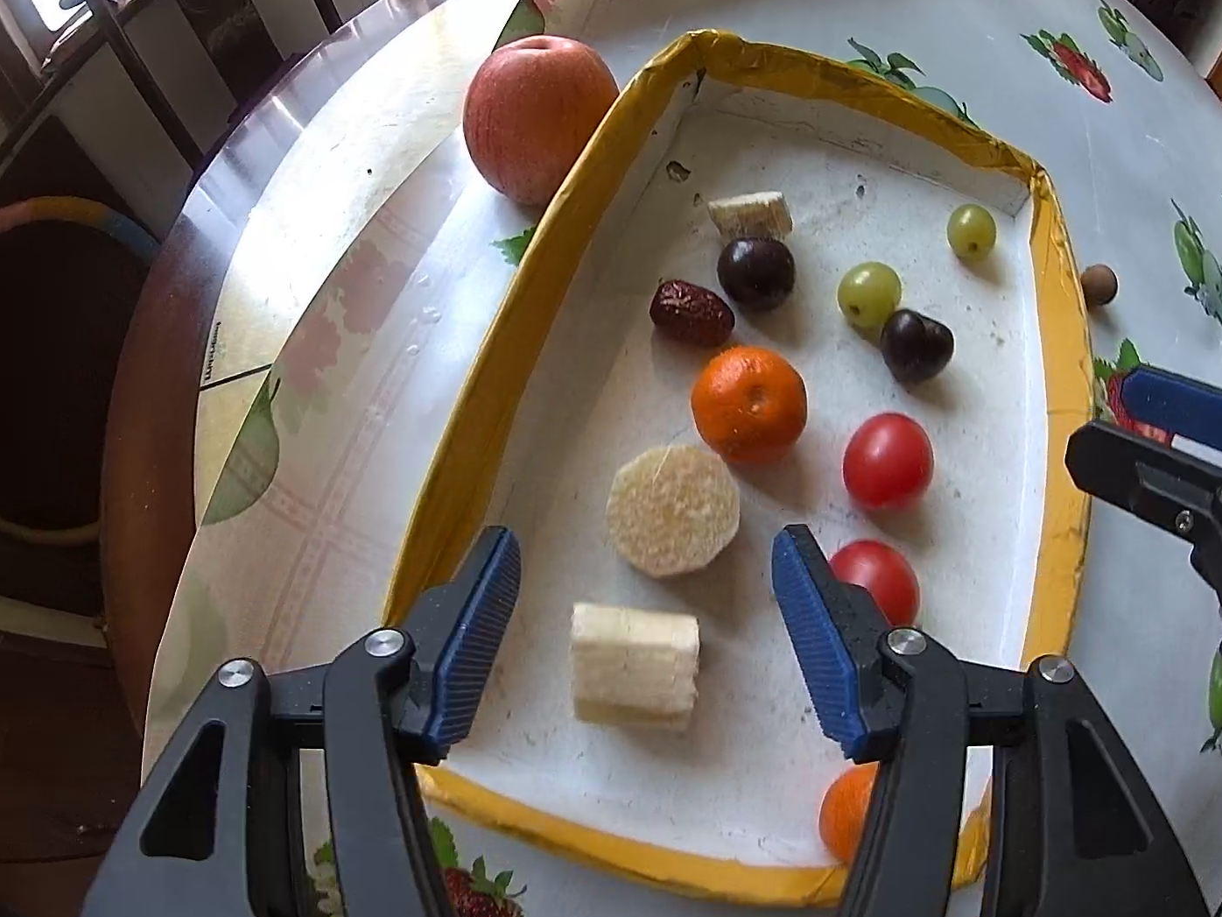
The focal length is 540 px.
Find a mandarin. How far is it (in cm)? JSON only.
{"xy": [747, 402], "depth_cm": 15.6}
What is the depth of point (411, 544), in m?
0.125
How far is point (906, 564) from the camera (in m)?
0.139
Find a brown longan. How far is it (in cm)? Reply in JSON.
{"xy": [1098, 281], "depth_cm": 19.0}
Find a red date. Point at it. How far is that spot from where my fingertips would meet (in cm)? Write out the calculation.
Where the fingertips would meet: at (643, 538), depth ~ 13.1 cm
Red date: at (690, 314), depth ~ 18.0 cm
Forward = object depth - fingertip depth = 18.0 - 13.1 = 4.9 cm
Right of the fingertips ~ 1.6 cm
Down from the fingertips ~ -6.3 cm
Straight-line distance = sqrt(forward**2 + right**2 + down**2) = sqrt(4.9**2 + 1.6**2 + (-6.3)**2) = 8.1 cm
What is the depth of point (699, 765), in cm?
13.7
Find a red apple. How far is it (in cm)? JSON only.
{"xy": [537, 117], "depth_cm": 17.8}
